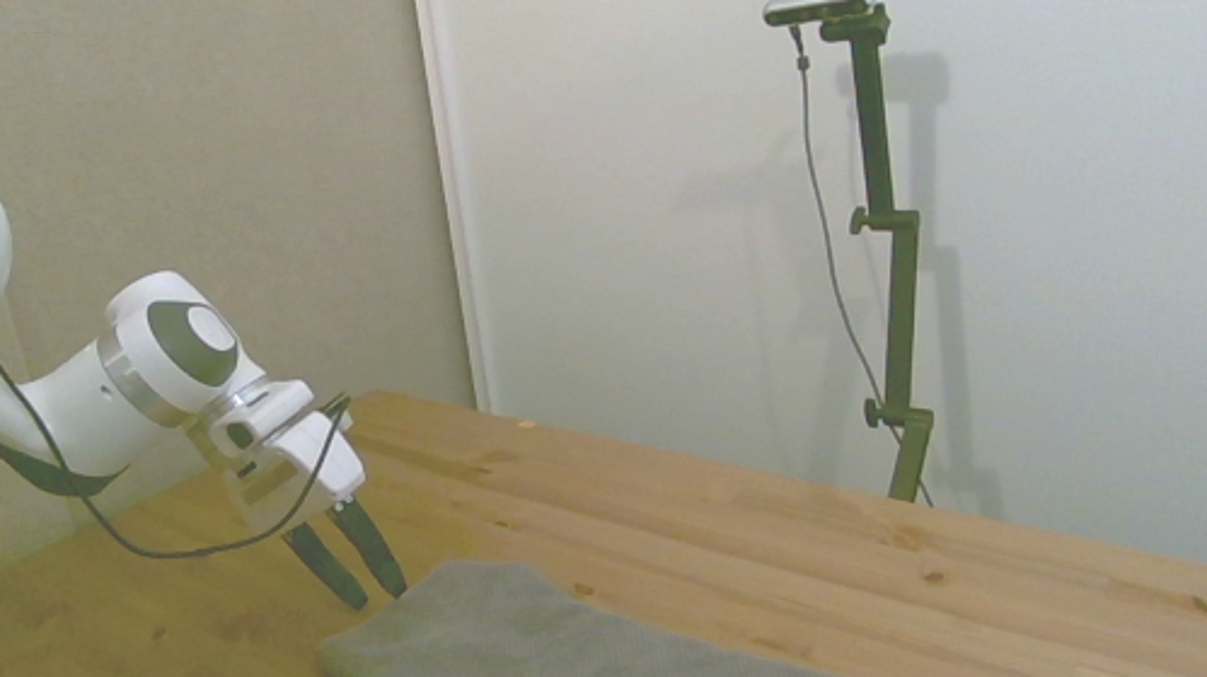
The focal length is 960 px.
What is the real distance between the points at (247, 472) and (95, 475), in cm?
12.9
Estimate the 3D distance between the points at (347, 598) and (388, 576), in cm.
9.0
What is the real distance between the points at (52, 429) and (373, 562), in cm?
27.8
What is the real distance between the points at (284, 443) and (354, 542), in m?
0.11
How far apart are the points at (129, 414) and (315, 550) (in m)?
0.24
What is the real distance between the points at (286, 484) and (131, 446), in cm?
13.7
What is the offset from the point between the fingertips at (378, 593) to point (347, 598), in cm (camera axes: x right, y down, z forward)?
-3.3, 1.2, 2.4
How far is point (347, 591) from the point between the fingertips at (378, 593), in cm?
4.3
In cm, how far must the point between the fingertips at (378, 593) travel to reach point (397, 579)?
4.8
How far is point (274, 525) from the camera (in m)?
0.88
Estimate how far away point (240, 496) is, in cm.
90.4
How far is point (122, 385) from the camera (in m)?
0.72
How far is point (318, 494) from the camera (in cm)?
79.5
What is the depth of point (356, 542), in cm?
81.2
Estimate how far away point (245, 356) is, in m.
0.85
